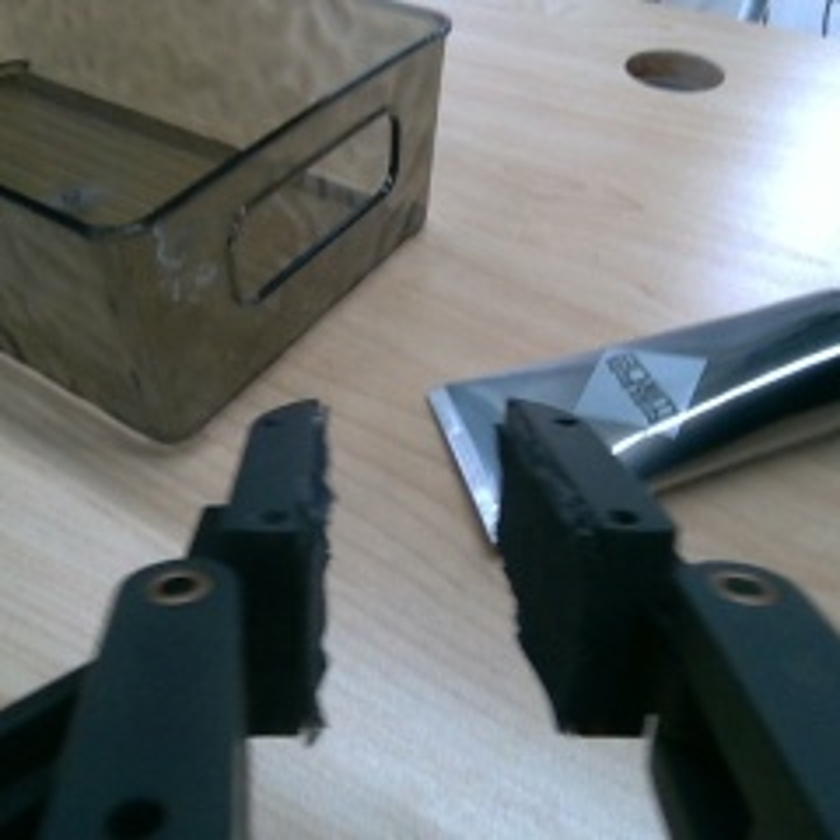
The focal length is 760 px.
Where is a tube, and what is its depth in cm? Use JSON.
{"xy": [701, 393], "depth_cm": 20.9}
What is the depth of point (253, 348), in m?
0.234
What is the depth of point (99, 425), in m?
0.237
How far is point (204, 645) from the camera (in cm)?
6.4
